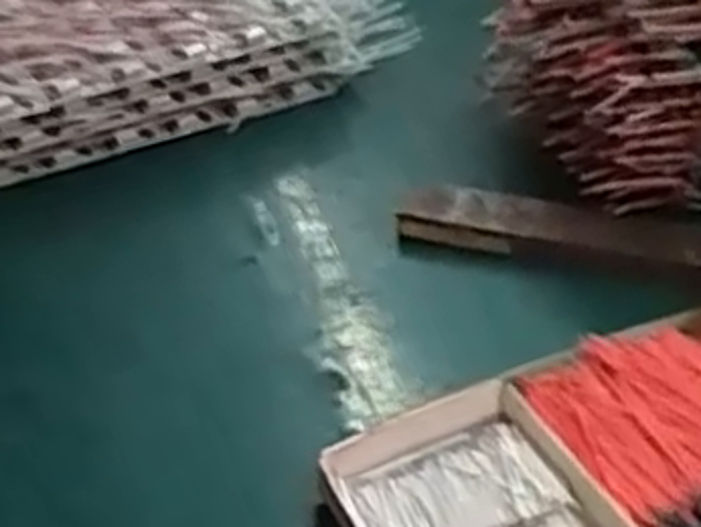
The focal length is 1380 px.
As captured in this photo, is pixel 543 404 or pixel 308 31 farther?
pixel 308 31

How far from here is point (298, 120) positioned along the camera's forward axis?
0.772 metres

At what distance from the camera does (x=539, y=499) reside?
540mm

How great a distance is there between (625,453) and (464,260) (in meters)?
0.146

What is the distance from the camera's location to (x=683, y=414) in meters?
0.564

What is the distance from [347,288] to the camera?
0.658 metres

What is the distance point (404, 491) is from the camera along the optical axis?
0.546m

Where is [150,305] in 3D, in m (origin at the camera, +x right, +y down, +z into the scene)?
(-0.094, 0.020, 0.648)

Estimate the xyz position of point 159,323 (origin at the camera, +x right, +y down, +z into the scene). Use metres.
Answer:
(-0.089, 0.028, 0.638)

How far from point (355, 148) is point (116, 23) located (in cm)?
14.5

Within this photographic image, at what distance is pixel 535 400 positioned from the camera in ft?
1.874

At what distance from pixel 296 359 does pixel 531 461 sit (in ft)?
0.393

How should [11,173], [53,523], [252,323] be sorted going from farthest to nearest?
[11,173], [252,323], [53,523]

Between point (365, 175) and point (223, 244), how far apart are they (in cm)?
9.5

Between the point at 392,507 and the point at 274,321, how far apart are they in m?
0.130

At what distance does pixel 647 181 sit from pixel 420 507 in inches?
8.62

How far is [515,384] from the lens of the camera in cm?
57.4

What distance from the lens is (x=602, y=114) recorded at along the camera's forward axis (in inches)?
25.69

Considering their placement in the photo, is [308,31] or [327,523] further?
[308,31]

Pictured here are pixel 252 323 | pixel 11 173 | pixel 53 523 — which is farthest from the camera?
pixel 11 173

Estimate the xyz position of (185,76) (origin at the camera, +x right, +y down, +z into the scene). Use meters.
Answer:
(-0.086, -0.098, 0.724)

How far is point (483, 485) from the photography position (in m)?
0.546

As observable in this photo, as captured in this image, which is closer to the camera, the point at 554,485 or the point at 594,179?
the point at 554,485
